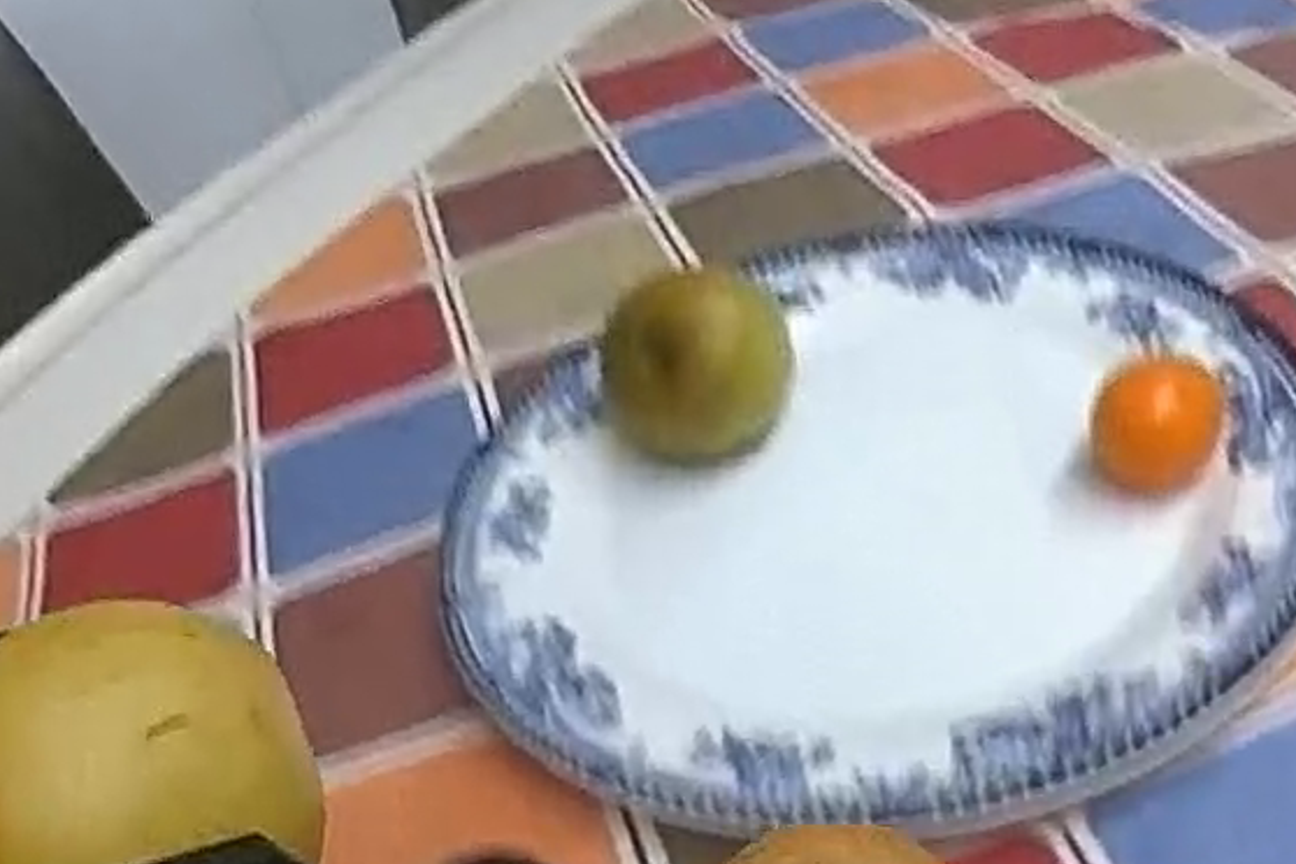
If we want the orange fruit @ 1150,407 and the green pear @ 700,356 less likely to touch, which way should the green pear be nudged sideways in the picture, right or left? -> left
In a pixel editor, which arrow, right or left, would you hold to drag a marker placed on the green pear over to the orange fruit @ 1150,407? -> right
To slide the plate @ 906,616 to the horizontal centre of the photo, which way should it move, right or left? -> left
